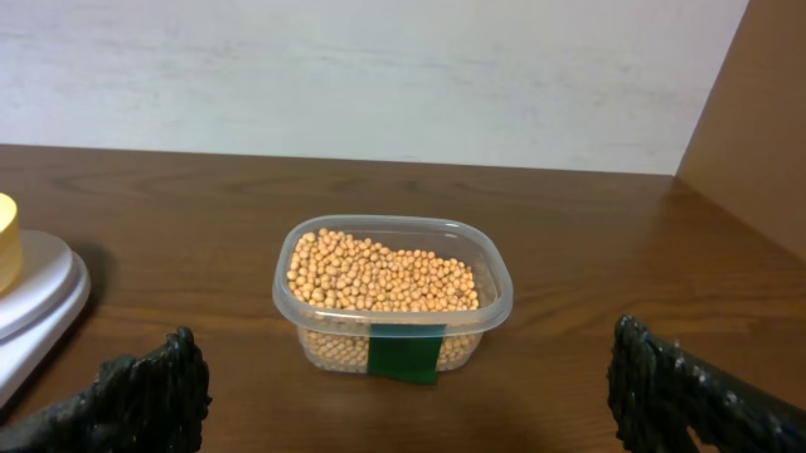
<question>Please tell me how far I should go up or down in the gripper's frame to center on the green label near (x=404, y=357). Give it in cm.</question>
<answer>12.0 centimetres down.</answer>
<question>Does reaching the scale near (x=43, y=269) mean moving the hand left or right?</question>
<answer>Left.</answer>
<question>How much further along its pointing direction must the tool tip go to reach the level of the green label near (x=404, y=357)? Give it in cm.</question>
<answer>13.5 centimetres.</answer>
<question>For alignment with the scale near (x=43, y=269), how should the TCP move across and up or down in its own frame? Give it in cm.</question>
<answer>25.9 centimetres left / 8.1 centimetres down.</answer>
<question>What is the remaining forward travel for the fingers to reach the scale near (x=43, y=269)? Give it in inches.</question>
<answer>7.1 inches.</answer>
